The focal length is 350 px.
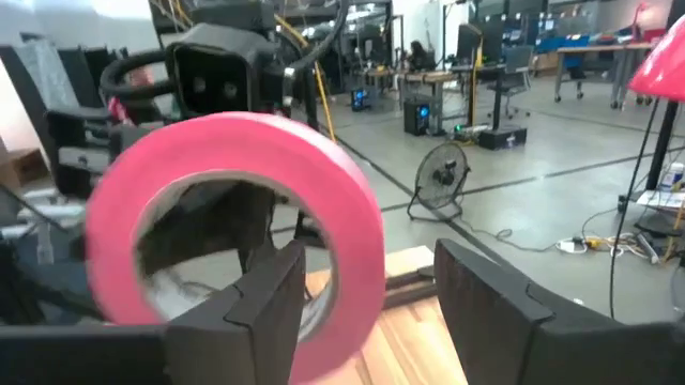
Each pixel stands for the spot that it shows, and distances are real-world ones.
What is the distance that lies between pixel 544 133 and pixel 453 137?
1.242 meters

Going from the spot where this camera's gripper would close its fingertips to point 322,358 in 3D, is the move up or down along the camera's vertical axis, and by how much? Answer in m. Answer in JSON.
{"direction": "down", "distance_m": 0.051}

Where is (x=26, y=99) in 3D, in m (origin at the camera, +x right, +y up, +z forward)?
(-3.587, 1.091, 3.918)

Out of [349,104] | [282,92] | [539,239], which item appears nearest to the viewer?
[282,92]

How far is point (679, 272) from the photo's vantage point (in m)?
1.942

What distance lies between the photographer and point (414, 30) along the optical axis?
5.560 m

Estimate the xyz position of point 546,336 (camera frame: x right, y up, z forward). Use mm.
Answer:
(35, -24, 58)

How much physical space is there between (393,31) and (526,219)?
4144 millimetres

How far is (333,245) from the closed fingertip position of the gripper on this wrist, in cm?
2.7

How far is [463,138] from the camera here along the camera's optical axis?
4.765m

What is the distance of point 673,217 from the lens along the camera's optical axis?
91.65 inches

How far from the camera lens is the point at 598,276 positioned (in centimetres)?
202.2

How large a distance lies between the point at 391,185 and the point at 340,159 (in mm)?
3561

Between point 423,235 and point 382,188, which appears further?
point 382,188

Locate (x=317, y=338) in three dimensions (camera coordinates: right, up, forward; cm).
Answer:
(-1.0, -5.9, 14.3)

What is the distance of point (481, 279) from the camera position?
7.8 cm

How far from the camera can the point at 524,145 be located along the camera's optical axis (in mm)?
4442

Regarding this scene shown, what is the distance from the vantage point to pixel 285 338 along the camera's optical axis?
8.1cm

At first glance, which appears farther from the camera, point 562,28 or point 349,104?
point 349,104

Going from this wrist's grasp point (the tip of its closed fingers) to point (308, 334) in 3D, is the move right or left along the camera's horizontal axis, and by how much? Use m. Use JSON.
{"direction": "left", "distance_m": 0.024}

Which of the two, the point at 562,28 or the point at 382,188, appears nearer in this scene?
the point at 382,188

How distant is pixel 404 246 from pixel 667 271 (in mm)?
1536

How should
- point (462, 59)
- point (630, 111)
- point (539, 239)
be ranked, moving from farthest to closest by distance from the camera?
point (630, 111), point (462, 59), point (539, 239)

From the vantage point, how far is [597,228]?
98.17 inches

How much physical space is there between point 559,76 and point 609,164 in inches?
118.83

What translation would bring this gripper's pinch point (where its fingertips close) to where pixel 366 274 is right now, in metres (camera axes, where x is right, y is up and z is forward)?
(0.000, -0.013, 0.027)

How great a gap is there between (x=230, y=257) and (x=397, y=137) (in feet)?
11.909
